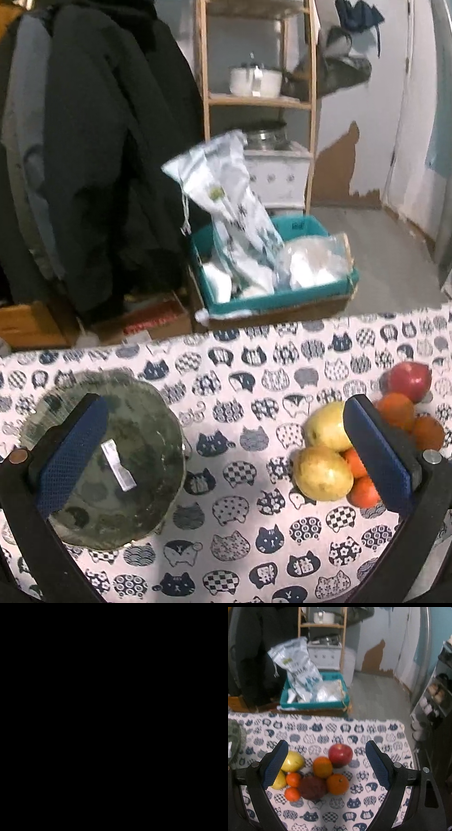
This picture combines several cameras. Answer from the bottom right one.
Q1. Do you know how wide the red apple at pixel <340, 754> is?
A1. ~70 millimeters

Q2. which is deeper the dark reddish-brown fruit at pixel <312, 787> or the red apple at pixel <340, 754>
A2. The red apple

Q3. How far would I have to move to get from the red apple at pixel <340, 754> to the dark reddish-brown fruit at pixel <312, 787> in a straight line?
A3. ~117 millimeters

